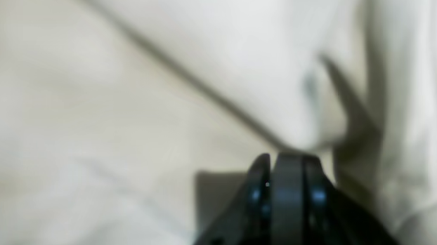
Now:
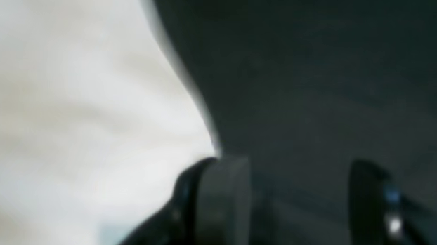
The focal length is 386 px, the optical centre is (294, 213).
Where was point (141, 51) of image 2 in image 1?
out of view
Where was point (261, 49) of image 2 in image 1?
out of view
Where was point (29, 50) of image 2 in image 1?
out of view
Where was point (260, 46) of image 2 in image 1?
out of view
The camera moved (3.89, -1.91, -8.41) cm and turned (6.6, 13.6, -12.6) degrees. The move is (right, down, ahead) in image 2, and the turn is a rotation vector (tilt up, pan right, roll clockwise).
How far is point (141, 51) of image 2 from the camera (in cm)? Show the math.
Match in image 1: out of view, so can't triangulate
Depth by eye ≈ 18.3 cm
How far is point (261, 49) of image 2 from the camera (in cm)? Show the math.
Match in image 1: out of view, so can't triangulate
Depth by eye ≈ 20.1 cm
